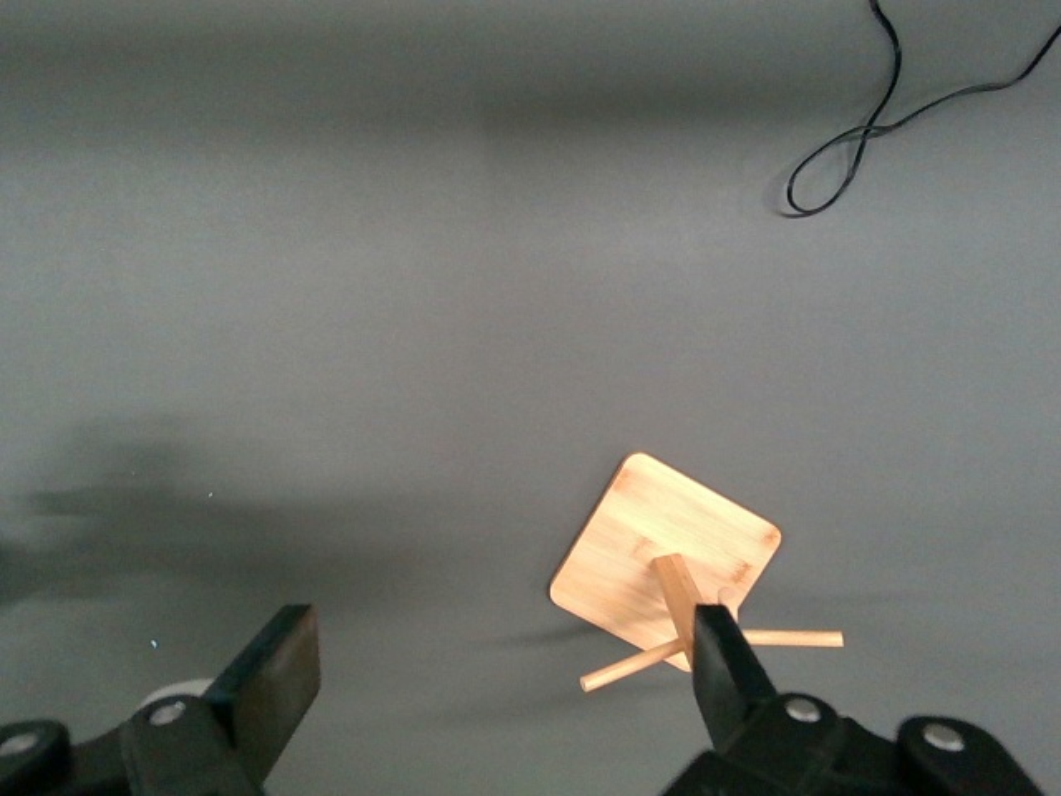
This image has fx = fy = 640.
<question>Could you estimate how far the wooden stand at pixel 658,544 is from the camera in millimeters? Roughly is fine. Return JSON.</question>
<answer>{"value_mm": 579}</answer>
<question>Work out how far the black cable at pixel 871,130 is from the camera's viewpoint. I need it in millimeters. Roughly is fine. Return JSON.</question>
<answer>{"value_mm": 538}</answer>
